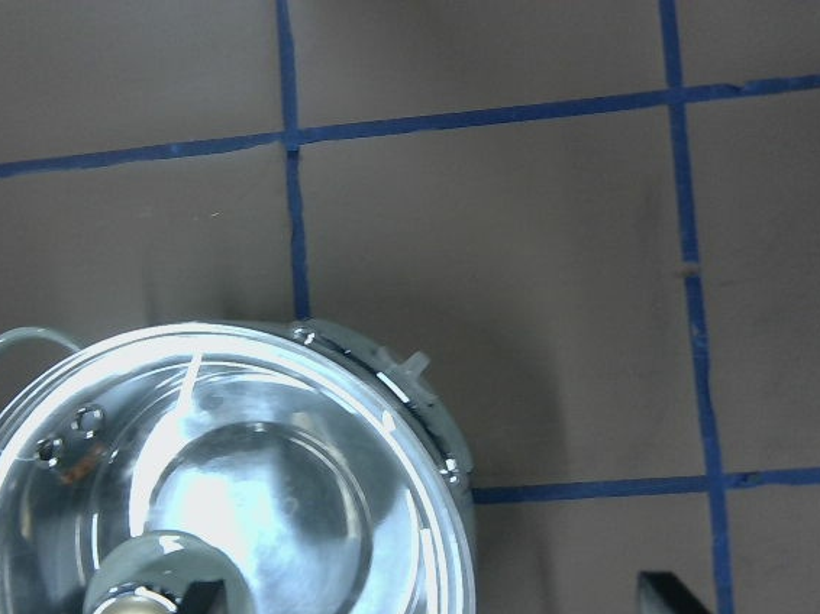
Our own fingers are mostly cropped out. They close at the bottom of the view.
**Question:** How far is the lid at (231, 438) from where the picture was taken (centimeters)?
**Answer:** About 38.2 centimeters.

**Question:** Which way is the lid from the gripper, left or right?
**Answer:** Left.

